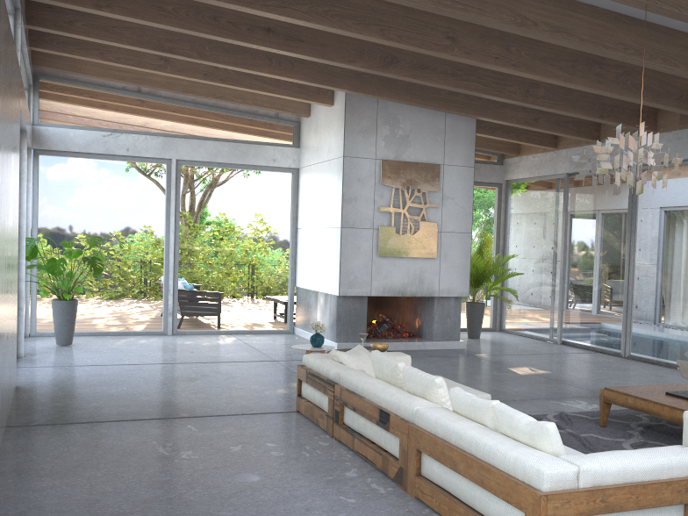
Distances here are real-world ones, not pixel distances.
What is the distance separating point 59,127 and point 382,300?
567 cm

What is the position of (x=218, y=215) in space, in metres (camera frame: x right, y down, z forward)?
(-1.96, -0.66, 12.29)

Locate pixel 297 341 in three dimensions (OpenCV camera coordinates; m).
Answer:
(-0.69, 1.26, 11.67)

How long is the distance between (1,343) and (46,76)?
700 centimetres

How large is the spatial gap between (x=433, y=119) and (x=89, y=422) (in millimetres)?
6734

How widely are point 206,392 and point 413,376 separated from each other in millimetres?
3114

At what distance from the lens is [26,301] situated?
11.3 metres

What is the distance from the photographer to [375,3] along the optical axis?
762 centimetres

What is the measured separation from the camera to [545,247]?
1277 cm

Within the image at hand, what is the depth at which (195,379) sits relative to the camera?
8.28 meters

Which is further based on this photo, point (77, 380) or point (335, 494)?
point (77, 380)

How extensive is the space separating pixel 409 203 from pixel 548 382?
3.47 metres

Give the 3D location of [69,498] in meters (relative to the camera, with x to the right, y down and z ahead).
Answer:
(-1.54, 1.35, 4.42)

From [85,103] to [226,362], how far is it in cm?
472

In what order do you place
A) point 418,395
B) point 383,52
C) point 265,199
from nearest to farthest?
point 418,395 < point 383,52 < point 265,199

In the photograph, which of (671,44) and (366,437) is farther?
(671,44)

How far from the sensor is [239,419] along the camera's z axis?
646 cm

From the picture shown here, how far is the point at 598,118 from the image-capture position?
996cm

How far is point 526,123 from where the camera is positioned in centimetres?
1096

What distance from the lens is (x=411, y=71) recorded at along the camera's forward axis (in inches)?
356

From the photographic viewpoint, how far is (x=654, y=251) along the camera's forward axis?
1049cm

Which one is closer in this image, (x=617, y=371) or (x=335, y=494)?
(x=335, y=494)

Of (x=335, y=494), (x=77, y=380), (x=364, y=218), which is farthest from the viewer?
(x=364, y=218)
